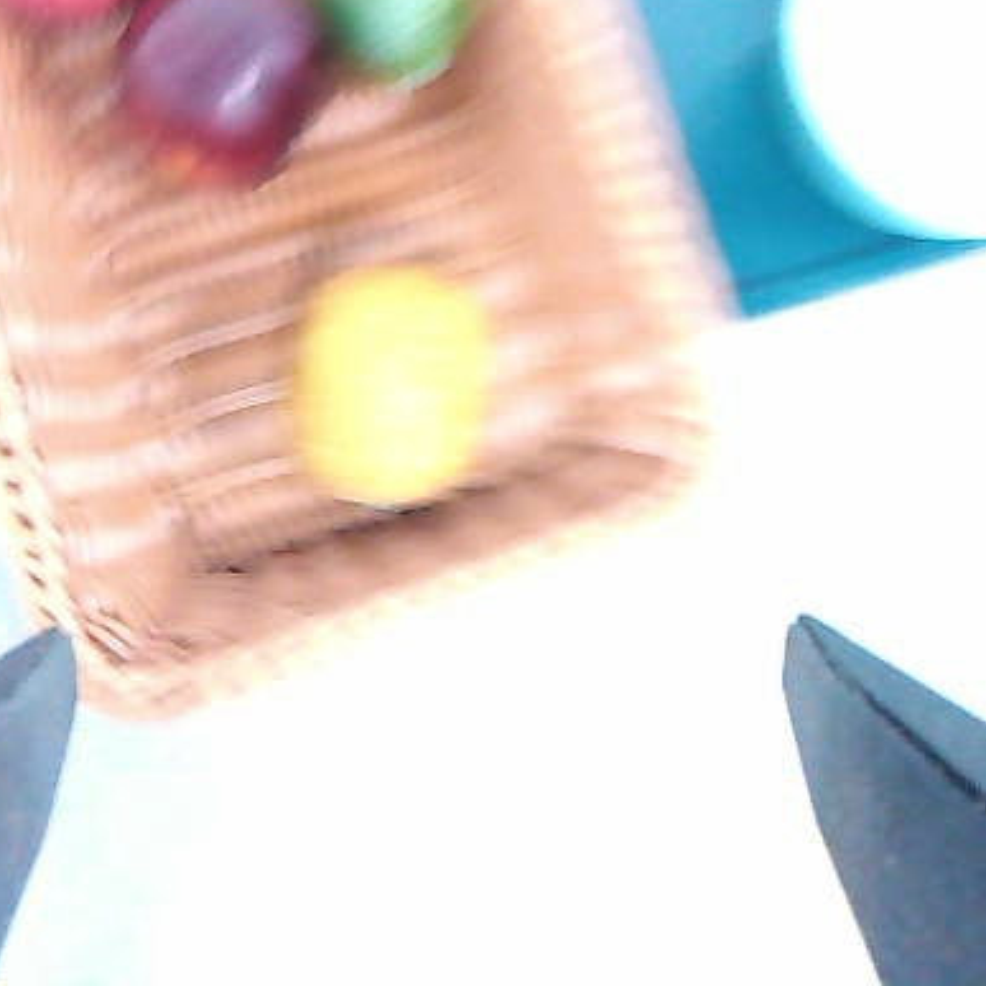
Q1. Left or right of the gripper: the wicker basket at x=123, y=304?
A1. left

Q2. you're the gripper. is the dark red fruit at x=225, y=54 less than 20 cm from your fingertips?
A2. no

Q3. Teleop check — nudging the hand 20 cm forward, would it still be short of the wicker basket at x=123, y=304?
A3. yes

